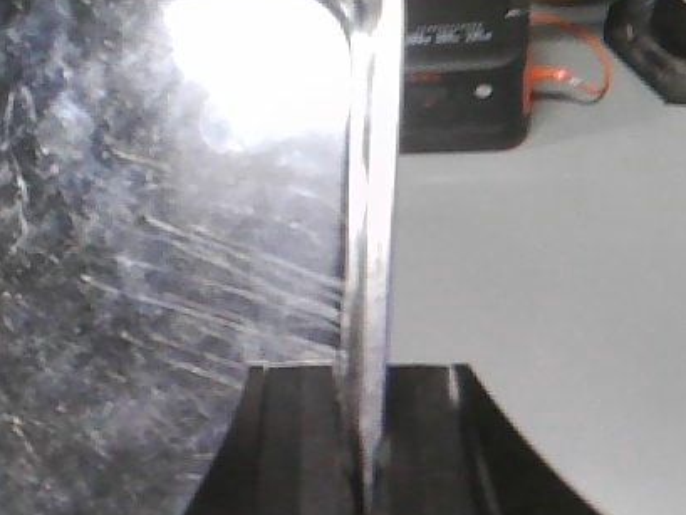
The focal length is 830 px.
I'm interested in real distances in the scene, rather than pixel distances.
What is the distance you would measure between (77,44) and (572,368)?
1060mm

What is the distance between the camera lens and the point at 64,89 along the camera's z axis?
163 mm

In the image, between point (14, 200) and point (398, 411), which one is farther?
point (14, 200)

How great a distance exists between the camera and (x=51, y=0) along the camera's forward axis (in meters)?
0.175

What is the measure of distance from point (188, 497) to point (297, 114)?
0.085 meters

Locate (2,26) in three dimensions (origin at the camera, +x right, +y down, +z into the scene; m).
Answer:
(-0.070, -0.047, 0.169)

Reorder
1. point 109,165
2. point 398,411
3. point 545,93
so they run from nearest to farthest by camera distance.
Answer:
point 398,411
point 109,165
point 545,93

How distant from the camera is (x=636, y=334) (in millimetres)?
1141

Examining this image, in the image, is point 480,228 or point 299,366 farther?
point 480,228

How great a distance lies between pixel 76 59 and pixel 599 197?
104.3cm

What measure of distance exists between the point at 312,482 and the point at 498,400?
1.053 m

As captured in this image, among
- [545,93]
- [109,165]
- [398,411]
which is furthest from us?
[545,93]

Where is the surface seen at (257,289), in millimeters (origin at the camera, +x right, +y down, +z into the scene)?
(-19, 7, 186)

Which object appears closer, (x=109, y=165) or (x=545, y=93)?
(x=109, y=165)

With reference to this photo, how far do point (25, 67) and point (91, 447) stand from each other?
86 mm

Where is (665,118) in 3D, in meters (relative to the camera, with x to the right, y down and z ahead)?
(0.419, -0.182, 1.080)

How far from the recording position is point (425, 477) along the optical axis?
0.341ft

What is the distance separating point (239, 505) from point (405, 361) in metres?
1.022

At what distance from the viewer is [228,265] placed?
0.186 meters

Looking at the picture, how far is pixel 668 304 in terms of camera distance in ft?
3.734

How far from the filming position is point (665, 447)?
112.4cm

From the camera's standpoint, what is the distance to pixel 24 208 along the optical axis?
176 millimetres

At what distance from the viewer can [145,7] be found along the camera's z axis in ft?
0.571
